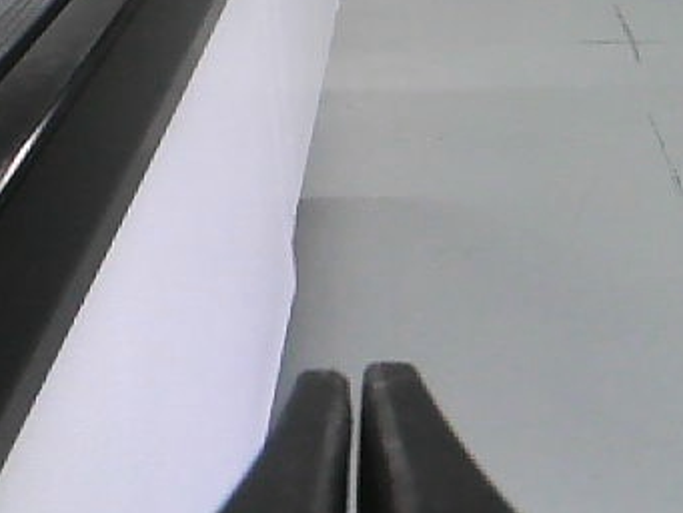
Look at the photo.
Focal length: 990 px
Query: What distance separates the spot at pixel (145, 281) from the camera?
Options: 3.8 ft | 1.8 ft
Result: 1.8 ft
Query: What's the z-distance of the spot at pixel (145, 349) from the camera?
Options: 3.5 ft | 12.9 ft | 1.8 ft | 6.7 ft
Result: 1.8 ft
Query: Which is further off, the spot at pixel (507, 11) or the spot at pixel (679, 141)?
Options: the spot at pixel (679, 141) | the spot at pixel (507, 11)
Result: the spot at pixel (507, 11)
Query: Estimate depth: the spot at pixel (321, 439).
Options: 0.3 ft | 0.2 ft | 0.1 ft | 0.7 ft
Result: 0.3 ft
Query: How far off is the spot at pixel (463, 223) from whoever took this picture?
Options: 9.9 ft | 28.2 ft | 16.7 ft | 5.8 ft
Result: 5.8 ft
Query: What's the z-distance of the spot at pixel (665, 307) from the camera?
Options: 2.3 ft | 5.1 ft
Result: 5.1 ft
